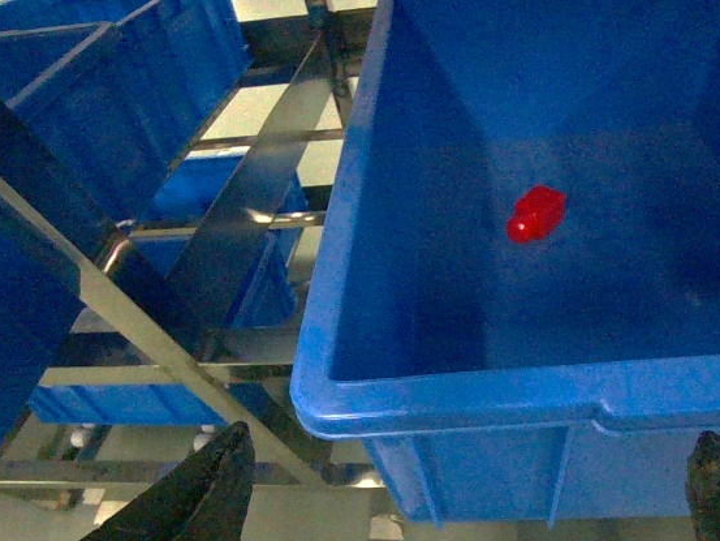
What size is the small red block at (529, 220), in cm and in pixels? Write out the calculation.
True size ≈ 6.6 cm
Edges: (511, 239), (559, 191)
Apparent size = sqrt((559 - 511)^2 + (239 - 191)^2) = 68 px
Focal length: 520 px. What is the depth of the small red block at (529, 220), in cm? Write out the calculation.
Depth = focal length * true size / apparent size = 520 * 6.6 / 68 = 50.5 cm
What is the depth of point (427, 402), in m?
0.199
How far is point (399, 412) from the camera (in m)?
0.199
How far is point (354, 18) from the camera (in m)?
0.915
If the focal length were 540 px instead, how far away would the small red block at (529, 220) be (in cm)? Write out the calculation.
Depth = focal length * true size / apparent size = 540 * 6.6 / 68 = 52.4 cm
